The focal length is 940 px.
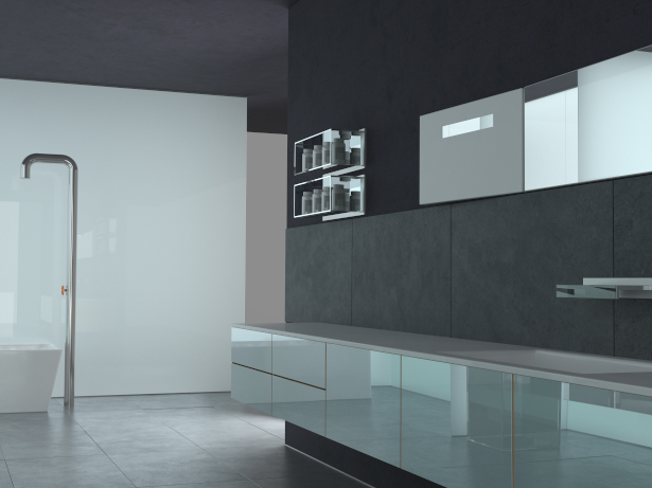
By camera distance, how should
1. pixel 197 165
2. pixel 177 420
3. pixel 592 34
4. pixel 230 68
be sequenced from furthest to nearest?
pixel 197 165
pixel 230 68
pixel 177 420
pixel 592 34

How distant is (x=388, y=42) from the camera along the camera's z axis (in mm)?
6351

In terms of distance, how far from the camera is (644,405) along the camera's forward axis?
2927 millimetres

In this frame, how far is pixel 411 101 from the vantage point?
6.02m

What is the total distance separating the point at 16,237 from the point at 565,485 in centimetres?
891

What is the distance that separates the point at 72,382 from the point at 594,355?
24.4 ft

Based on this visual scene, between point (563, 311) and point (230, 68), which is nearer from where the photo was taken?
point (563, 311)

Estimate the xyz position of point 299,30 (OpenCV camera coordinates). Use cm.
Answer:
(-23, -181, 796)

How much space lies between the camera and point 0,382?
9.69 m

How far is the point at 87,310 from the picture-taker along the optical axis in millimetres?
11212

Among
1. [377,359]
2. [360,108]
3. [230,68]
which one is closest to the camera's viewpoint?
[377,359]

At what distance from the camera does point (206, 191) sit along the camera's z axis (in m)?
11.8

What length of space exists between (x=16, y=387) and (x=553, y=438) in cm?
763

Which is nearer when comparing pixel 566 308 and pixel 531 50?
pixel 566 308

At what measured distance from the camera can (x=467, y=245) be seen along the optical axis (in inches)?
209

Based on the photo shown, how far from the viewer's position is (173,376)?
11.6m

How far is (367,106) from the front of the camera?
665cm

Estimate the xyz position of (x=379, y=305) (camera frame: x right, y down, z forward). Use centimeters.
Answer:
(36, 41, 636)

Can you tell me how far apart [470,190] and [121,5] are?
4.27 metres

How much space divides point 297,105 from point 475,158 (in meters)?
3.09

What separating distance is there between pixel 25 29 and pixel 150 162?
2990 millimetres

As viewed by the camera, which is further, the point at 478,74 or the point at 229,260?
the point at 229,260

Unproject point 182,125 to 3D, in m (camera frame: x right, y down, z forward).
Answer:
(-1.80, -1.49, 11.74)
